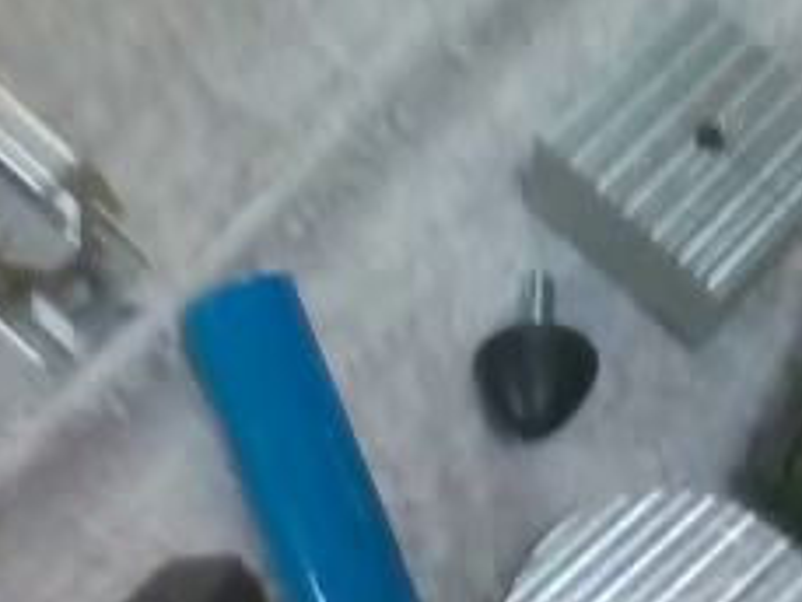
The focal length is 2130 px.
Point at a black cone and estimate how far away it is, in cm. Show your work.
Pixel: (534, 376)
Opposite edges: (492, 429), (565, 326)
Apparent span = √((565 - 492)² + (429 - 326)²) = 126 px
Physical span ≈ 1.9 cm
Distance = focal length × physical span / apparent span = 2130 × 1.9 / 126 = 32.1 cm
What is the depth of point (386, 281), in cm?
34.2
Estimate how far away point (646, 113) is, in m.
0.342
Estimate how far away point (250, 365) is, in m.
0.318
